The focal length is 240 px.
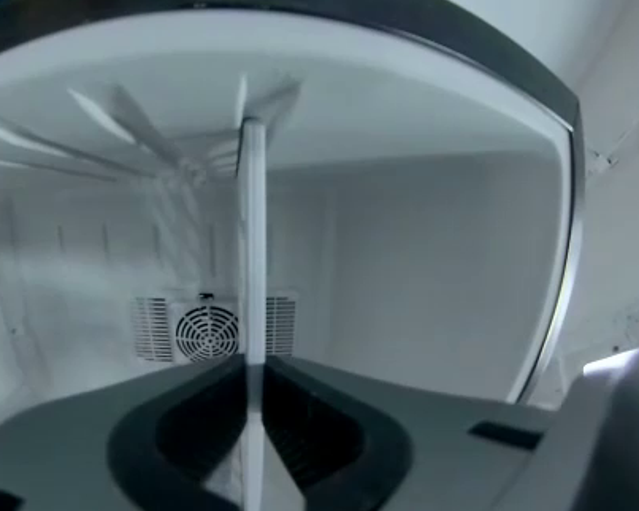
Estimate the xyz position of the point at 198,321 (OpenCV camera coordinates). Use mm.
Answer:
(-126, 74, 231)

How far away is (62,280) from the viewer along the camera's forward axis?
173mm

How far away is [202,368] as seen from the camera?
85mm

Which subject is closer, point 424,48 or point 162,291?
point 424,48

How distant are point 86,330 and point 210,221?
0.693 feet

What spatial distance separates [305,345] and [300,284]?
0.080 metres

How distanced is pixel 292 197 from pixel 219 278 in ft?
0.379

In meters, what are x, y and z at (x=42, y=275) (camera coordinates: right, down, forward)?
(-0.312, 0.031, 0.160)

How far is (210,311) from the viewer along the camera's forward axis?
0.233 metres

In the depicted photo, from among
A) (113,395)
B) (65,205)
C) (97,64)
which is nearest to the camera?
(97,64)

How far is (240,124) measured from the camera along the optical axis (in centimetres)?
8.8

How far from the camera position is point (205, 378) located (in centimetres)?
7.8

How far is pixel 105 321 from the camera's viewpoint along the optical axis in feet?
0.664

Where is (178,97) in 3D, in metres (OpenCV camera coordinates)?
(-0.041, -0.050, 0.056)

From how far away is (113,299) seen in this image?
7.93 inches

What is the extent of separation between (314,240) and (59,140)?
233 mm

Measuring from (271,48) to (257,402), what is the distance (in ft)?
0.433

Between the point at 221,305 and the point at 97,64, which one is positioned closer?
the point at 97,64

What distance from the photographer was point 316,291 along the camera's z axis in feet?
0.912

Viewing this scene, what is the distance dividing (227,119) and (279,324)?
0.236 metres

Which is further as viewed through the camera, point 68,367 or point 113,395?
point 68,367

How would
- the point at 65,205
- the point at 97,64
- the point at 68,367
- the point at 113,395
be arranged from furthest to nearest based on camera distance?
the point at 68,367, the point at 65,205, the point at 113,395, the point at 97,64

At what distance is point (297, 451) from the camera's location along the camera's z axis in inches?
3.17
